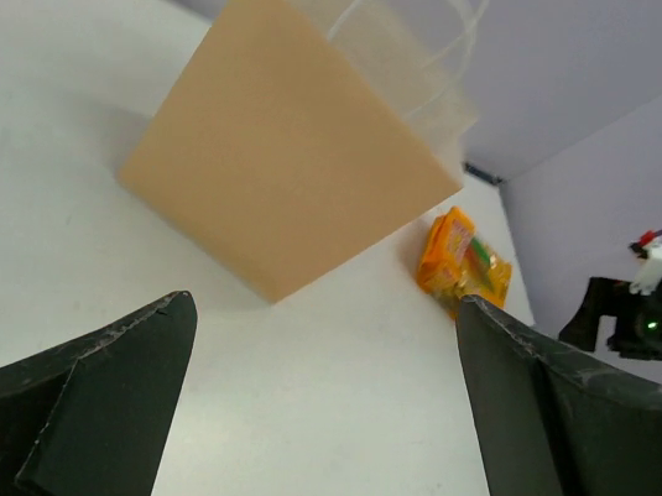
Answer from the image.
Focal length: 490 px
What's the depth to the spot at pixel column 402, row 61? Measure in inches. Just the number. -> 16.5
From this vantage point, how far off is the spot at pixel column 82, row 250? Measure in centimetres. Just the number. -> 44.1
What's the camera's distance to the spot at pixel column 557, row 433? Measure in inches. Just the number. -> 3.1
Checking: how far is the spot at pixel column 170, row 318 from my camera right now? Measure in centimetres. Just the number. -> 13.1
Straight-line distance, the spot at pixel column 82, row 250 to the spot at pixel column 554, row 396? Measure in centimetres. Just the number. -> 44.7
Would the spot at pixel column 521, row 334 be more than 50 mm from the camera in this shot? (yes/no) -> yes
